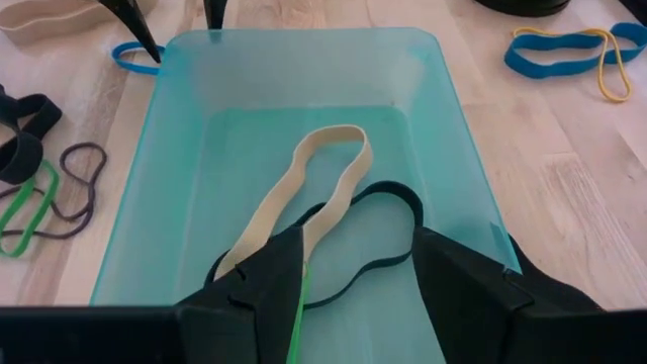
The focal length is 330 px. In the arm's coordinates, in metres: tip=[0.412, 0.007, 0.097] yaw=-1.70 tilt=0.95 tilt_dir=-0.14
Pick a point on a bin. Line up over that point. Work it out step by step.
Bin: at (302, 101)
Spot straight below the gripper: (342, 310)
Offset right in the picture: about -0.029 m
Offset up in the picture: about 0.166 m
Picture right, in the arm's axes = (cos(yaw), sin(yaw)) = (cos(-1.70), sin(-1.70)) = (-0.129, -0.992)
Picture up, in the arm's axes = (-sin(yaw), cos(yaw)) = (0.992, -0.129)
Move = offset right * picture right + offset up * picture up = -0.029 * (-0.129, -0.992) + 0.166 * (0.992, -0.129) = (0.168, 0.007) m
Target = tip + move = (0.412, 0.007) + (0.168, 0.007) = (0.580, 0.014) m
Distance to move = sqrt(0.168^2 + 0.007^2) = 0.168 m
Lined up already (within 0.02 m)? 0.168 >= 0.02, so no
